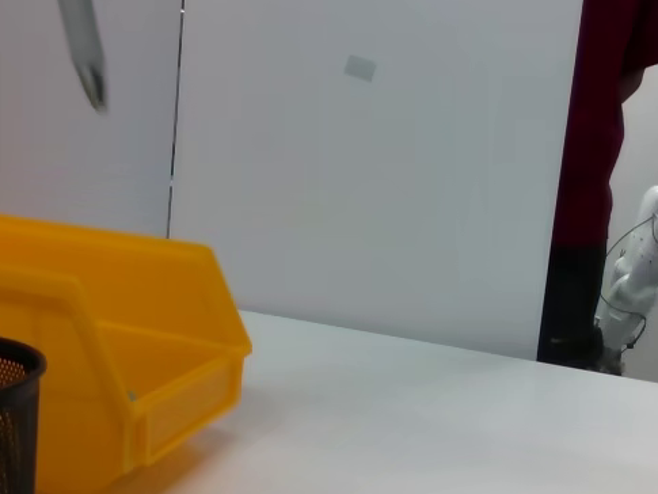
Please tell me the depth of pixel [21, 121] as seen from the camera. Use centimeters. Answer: About 66.1 centimeters.
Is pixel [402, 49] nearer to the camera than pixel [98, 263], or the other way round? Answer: Pixel [98, 263].
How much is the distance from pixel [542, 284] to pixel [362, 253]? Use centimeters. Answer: About 18.1 centimeters.
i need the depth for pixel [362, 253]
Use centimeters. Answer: About 85.6 centimeters.
